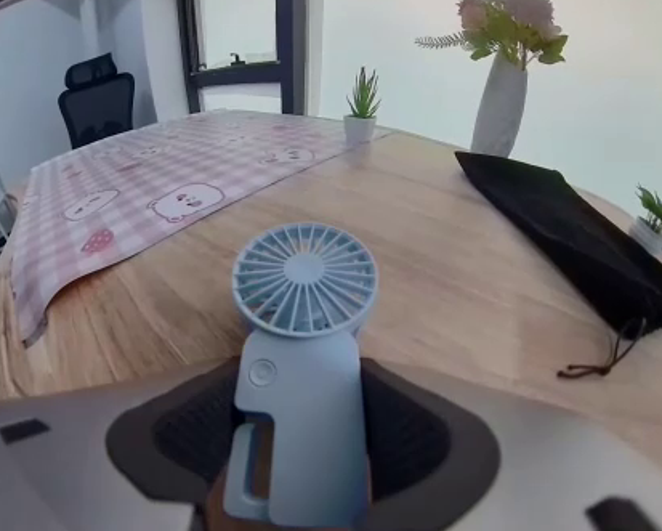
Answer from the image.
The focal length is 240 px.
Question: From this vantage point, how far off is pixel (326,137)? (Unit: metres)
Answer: 0.457 m

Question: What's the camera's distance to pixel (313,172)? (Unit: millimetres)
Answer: 307 mm

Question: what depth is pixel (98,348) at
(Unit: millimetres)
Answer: 104 mm

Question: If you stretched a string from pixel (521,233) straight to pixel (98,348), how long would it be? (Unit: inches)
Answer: 14.9 in

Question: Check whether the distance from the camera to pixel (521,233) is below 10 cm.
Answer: no

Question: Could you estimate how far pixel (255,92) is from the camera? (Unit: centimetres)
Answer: 108.4 cm

